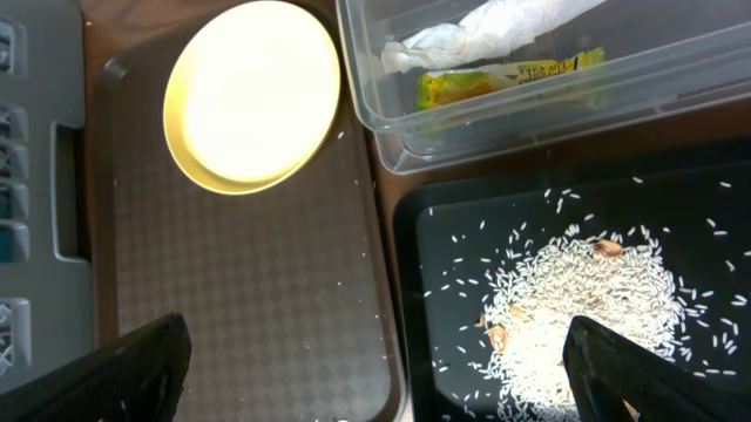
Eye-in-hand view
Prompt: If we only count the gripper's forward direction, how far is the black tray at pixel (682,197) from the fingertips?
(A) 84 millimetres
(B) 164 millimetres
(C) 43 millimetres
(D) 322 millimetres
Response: B

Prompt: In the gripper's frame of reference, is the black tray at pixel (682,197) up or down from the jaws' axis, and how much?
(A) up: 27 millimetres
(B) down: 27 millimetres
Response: B

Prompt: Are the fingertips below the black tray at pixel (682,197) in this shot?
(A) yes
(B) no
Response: A

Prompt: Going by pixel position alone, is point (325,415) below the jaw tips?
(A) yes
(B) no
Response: A

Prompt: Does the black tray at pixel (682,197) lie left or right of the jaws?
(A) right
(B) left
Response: A

